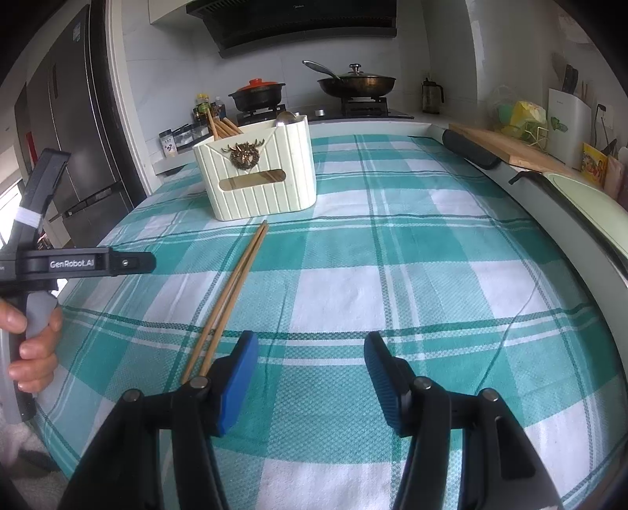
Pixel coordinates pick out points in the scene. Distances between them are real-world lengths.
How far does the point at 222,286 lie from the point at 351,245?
5.73 inches

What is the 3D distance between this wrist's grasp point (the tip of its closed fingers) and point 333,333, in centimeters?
5.7

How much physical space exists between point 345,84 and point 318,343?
90.3 centimetres

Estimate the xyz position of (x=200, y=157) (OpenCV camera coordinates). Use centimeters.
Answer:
(-15.0, -15.6, 28.1)

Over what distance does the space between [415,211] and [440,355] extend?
212 mm

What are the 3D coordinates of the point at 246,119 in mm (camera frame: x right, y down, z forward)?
(-270, -644, 846)

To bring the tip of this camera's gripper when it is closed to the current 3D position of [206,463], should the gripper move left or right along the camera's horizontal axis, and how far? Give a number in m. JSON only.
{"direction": "left", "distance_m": 0.027}

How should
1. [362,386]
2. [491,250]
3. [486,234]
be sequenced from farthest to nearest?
[486,234]
[491,250]
[362,386]

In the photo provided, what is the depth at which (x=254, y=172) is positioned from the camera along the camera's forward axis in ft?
0.98

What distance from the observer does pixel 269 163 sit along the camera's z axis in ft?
0.95

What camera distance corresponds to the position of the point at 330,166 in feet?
1.54

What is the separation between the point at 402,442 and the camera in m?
0.11

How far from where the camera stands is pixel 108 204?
81.9 centimetres

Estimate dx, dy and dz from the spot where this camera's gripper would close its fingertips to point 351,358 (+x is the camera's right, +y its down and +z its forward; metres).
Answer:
(0.029, 0.026, 0.035)

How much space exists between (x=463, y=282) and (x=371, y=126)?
0.63 meters

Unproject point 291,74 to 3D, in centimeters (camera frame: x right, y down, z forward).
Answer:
(-9.5, -102.6, 94.5)

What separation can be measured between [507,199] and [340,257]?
13.32 inches

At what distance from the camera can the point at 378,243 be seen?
25.8 cm

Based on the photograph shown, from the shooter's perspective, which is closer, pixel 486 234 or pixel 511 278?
pixel 511 278

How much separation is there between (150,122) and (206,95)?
455 millimetres

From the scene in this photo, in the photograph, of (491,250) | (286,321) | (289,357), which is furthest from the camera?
(491,250)

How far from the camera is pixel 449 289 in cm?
19.5

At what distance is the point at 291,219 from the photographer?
1.061 ft

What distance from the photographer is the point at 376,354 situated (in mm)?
96

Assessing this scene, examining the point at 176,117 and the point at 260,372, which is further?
the point at 176,117

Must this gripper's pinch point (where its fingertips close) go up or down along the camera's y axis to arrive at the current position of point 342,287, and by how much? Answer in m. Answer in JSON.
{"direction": "up", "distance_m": 0.022}

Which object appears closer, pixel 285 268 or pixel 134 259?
pixel 134 259
